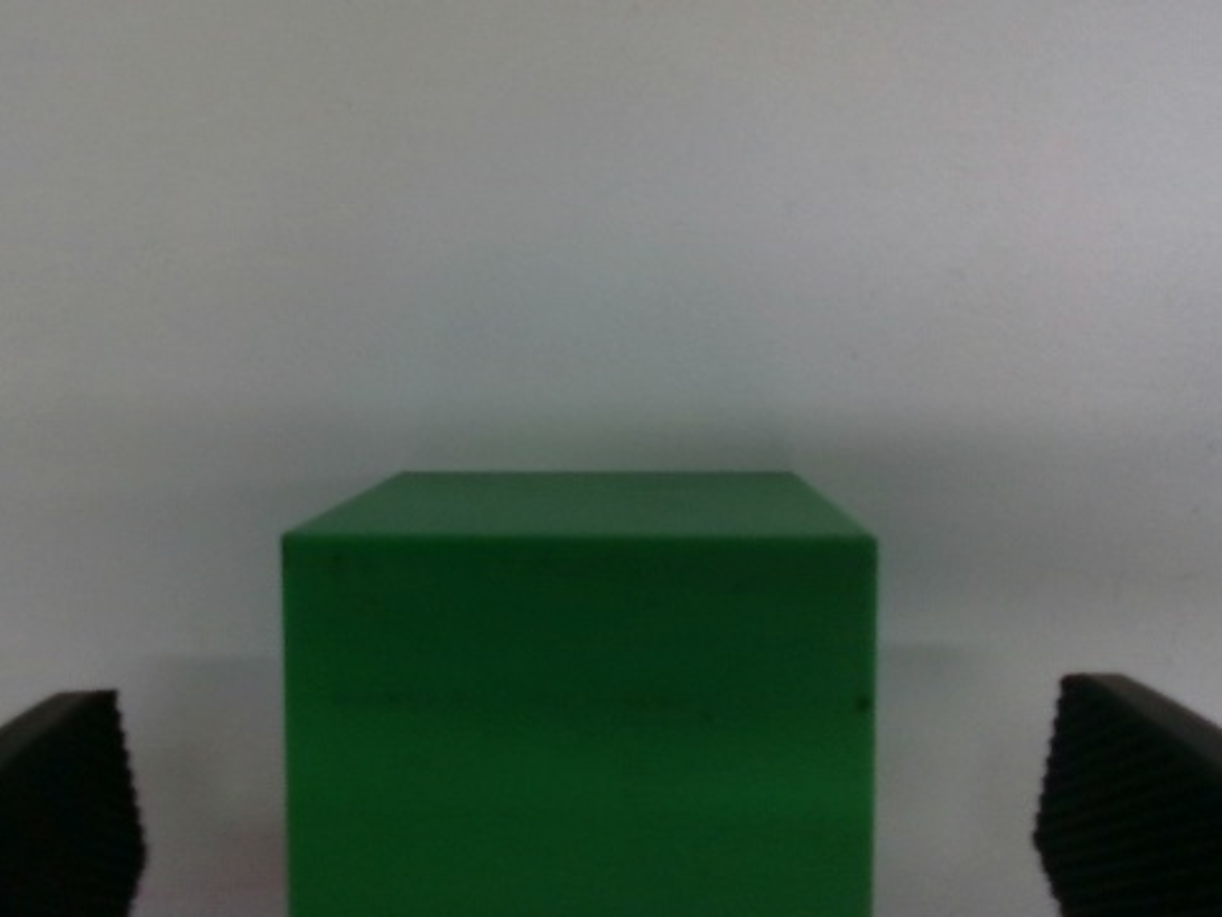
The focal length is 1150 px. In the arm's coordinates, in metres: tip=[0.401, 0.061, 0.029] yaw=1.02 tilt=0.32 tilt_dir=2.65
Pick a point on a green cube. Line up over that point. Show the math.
Green cube: at (579, 689)
Going straight down, the gripper lands at: (608, 775)
Error right in the picture: about -0.003 m
Error up in the picture: about 0.013 m
Picture right, in the arm's axes = (cos(yaw), sin(yaw)) = (cos(1.02), sin(1.02)) = (0.523, 0.852)
Picture up, in the arm's axes = (-sin(yaw), cos(yaw)) = (-0.852, 0.523)
Move = error right * picture right + error up * picture up = -0.003 * (0.523, 0.852) + 0.013 * (-0.852, 0.523) = (-0.013, 0.004) m
New position = tip + move = (0.401, 0.061) + (-0.013, 0.004) = (0.388, 0.065) m
Distance to move = sqrt((-0.013)^2 + 0.004^2) = 0.014 m
Already lined up (within 0.02 m)? 0.014 < 0.02, so yes
